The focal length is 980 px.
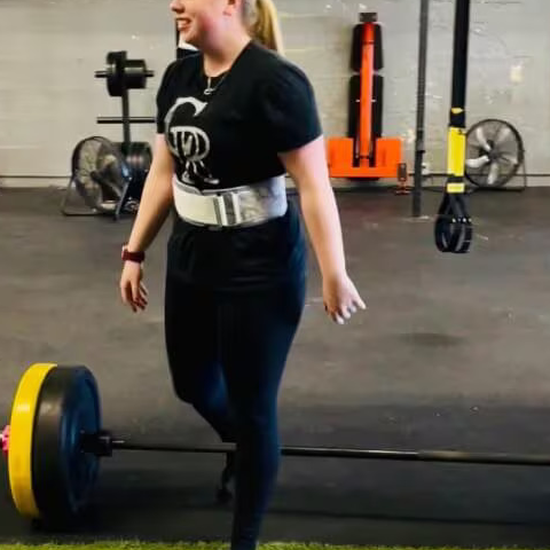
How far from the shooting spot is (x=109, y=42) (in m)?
7.81

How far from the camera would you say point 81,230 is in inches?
245

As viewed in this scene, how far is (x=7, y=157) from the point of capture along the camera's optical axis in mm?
7950

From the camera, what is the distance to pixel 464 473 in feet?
8.97

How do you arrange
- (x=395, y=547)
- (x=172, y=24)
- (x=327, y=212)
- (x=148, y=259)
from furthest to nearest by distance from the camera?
(x=172, y=24) → (x=148, y=259) → (x=395, y=547) → (x=327, y=212)

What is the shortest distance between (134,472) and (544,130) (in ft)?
20.1

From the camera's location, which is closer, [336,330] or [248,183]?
[248,183]

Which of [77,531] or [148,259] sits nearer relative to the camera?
[77,531]

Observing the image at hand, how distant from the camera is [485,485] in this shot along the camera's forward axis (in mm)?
2656

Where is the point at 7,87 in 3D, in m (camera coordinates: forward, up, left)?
(7.85, 1.52, 2.16)

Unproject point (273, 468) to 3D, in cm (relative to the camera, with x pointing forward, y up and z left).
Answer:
(209, -41, 0)

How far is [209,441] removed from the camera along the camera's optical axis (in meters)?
2.96

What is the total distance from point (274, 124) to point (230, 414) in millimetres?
782

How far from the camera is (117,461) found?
277cm

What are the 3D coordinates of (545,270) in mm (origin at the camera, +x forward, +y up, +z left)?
(5179, 21, -1421)

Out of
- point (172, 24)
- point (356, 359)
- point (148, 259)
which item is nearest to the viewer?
point (356, 359)

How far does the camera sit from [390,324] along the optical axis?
417 centimetres

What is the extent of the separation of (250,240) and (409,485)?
1029mm

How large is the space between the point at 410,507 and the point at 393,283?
2.43 meters

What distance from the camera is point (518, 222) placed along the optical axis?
6.50 metres

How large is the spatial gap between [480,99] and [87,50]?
3.19 meters

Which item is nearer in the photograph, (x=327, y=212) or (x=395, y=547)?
(x=327, y=212)

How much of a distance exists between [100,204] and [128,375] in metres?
3.35
